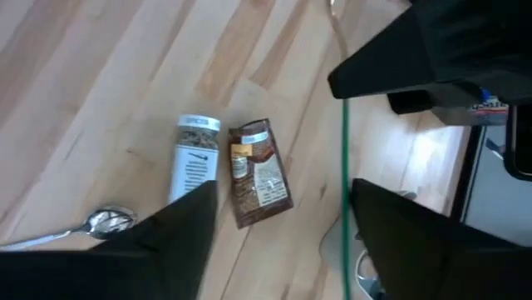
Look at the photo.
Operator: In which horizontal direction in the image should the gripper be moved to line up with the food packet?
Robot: left
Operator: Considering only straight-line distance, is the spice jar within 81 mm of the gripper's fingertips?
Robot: no
